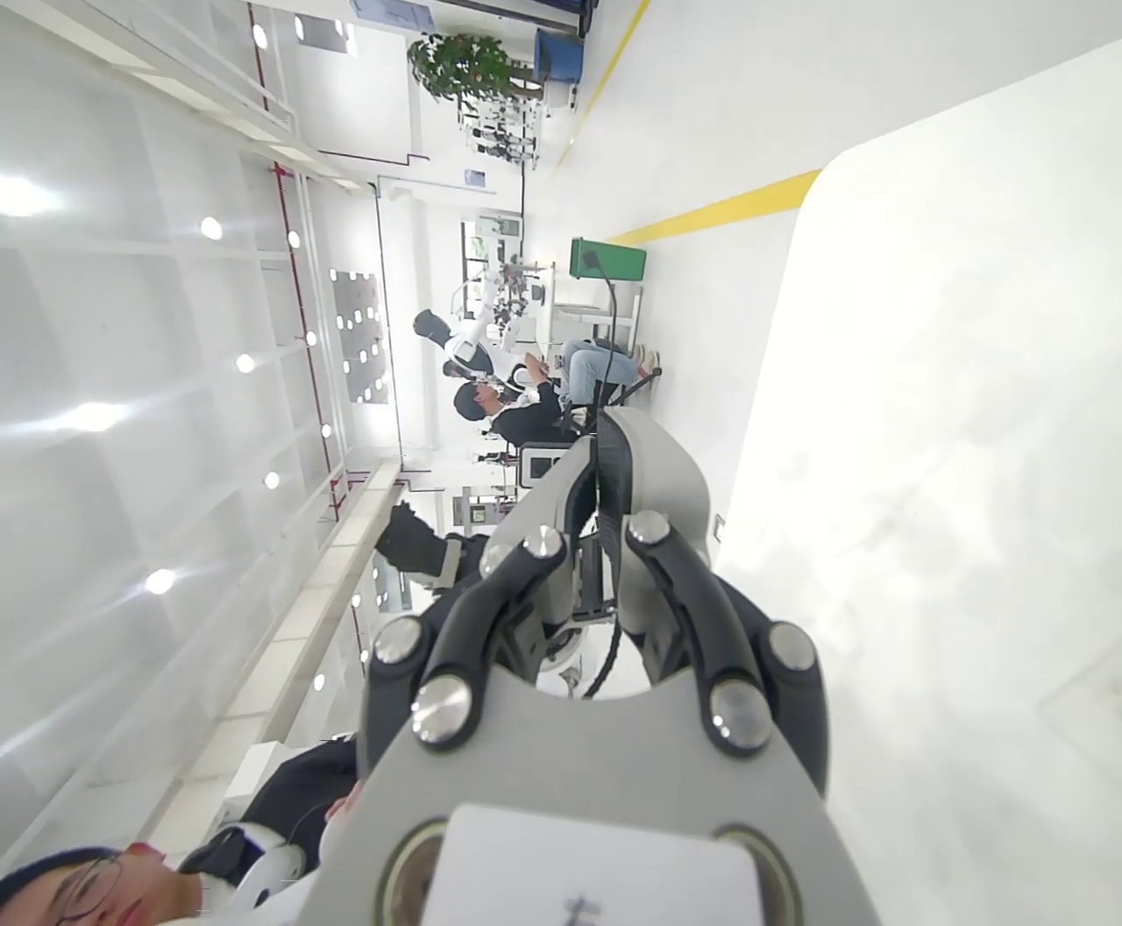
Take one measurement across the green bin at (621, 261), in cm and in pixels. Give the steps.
Actual span: about 49.6 cm
Edge pixels: (570, 257), (644, 264)
Span in the image = sqrt((644 - 570)^2 + (264 - 257)^2) = 74 px
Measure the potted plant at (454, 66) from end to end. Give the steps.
Actual span: about 114.6 cm
Edge pixels: (411, 66), (522, 66)
Span in the image = 522 - 411 = 111 px
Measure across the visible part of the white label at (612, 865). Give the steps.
Actual span: about 3.6 cm
Edge pixels: (437, 865), (753, 865)
Span in the image = 753 - 437 = 316 px
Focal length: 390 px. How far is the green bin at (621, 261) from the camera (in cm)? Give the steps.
Distance = focal length * actual span / span in the image = 390 * 49.6 / 74 = 261.4 cm
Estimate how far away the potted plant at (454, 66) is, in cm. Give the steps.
Distance = focal length * actual span / span in the image = 390 * 114.6 / 111 = 402.6 cm
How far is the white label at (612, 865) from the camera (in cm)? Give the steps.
Distance = focal length * actual span / span in the image = 390 * 3.6 / 316 = 4.4 cm
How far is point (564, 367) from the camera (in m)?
2.249
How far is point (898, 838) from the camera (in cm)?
27.9
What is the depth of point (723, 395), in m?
1.690
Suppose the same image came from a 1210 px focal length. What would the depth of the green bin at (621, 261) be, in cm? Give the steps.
Distance = focal length * actual span / span in the image = 1210 * 49.6 / 74 = 811.0 cm
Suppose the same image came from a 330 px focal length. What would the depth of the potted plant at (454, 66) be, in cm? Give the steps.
Distance = focal length * actual span / span in the image = 330 * 114.6 / 111 = 340.7 cm
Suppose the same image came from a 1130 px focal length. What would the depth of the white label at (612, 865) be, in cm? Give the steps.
Distance = focal length * actual span / span in the image = 1130 * 3.6 / 316 = 12.9 cm
